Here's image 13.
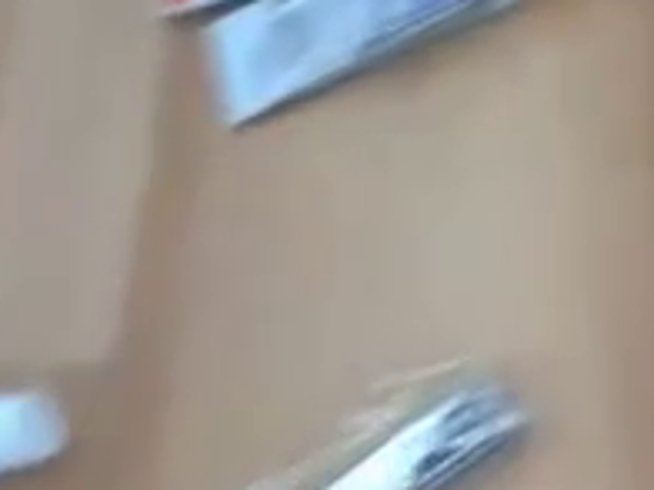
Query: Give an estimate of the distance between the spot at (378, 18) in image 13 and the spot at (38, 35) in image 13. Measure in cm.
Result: Around 10.1 cm.
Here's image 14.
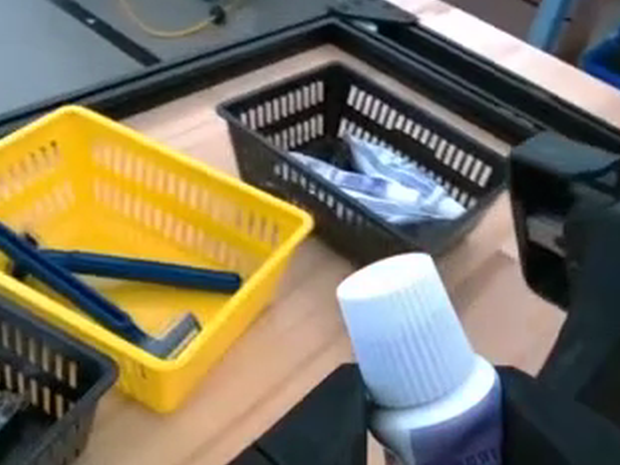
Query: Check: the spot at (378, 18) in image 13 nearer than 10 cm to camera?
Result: No
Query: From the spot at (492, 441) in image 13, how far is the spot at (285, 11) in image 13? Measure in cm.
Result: 13.4 cm or so.
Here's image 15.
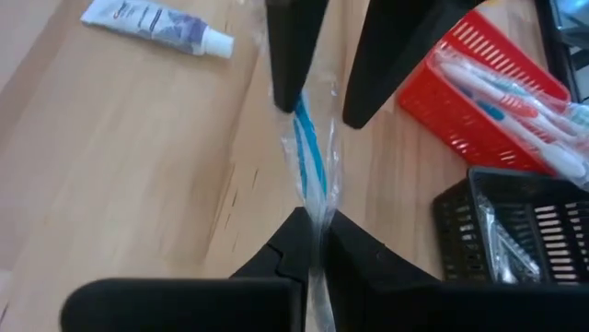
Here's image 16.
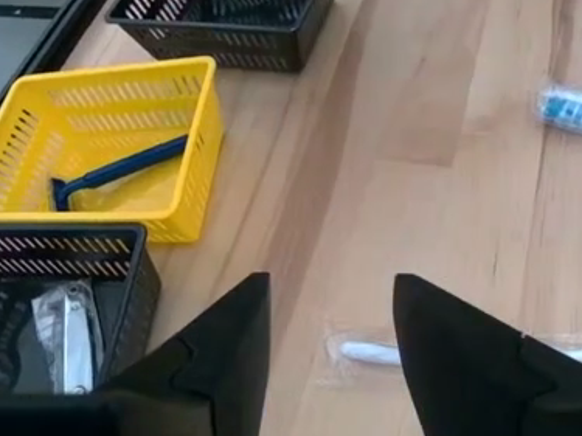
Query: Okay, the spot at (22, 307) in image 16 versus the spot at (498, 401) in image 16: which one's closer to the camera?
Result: The spot at (498, 401) in image 16 is in front.
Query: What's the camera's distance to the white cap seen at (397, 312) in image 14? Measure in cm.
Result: It's 8.9 cm away.
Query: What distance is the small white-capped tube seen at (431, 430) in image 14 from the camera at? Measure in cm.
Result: Around 8.7 cm.
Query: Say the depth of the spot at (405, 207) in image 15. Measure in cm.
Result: Looks like 25.1 cm.
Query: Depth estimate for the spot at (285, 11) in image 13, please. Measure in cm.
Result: Somewhere near 30.3 cm.
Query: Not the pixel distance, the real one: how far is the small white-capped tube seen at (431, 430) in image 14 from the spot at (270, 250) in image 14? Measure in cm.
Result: Close to 25.0 cm.
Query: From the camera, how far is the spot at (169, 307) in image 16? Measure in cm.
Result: The spot at (169, 307) in image 16 sits about 29.5 cm away.
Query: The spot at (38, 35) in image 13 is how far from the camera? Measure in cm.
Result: Around 33.5 cm.
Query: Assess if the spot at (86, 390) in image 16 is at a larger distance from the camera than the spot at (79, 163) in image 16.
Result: No
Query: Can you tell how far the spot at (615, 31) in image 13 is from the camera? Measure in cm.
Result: Approximately 28.4 cm.
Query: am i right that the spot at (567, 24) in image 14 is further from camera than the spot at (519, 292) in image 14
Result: Yes
